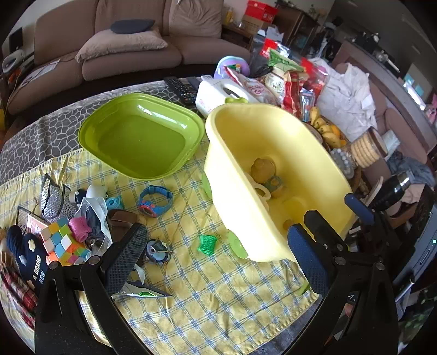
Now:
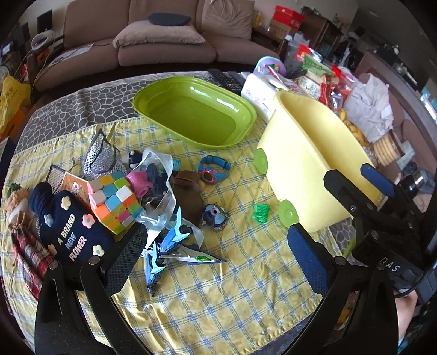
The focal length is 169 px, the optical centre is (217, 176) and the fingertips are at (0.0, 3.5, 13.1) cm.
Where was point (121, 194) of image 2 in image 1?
[64, 242]
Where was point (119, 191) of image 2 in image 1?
[63, 239]
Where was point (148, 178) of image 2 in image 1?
[89, 221]
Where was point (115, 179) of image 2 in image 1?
[60, 227]
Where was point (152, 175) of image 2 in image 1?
[92, 217]
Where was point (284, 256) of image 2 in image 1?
[237, 286]
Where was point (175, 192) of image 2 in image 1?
[113, 234]
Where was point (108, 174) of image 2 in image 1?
[56, 220]
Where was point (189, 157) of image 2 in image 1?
[132, 188]
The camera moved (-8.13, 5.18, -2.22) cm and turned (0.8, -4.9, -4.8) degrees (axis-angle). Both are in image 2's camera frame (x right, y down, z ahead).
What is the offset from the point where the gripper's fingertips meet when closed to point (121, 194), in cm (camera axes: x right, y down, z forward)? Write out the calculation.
In image 1: (64, 242)
Lens distortion: too large to triangulate
Estimated depth ~ 17.7 cm
Right of the camera ~ -11.3 cm
Down from the camera ~ 2.1 cm
From the fingertips = (right, down, depth) - fingertips = (-11.3, 2.1, 17.7) - (0.0, 3.5, 13.1) = (-11.3, -1.4, 4.6) cm
Between the fingers? no
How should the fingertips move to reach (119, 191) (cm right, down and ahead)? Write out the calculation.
In image 1: (63, 239)
Lens distortion: too large to triangulate
Estimated depth ~ 17.8 cm
Right of the camera ~ -11.7 cm
Down from the camera ~ 1.8 cm
From the fingertips = (right, down, depth) - fingertips = (-11.7, 1.8, 17.8) - (0.0, 3.5, 13.1) = (-11.7, -1.7, 4.7) cm
Between the fingers? no
